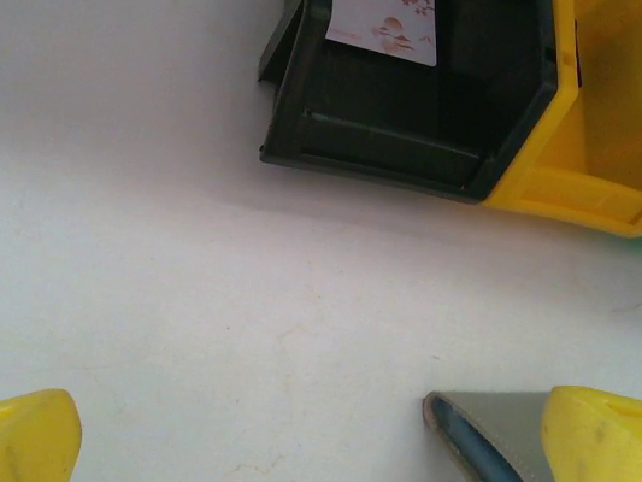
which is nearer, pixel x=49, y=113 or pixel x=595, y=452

pixel x=595, y=452

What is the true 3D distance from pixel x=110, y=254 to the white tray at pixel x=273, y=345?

not visible

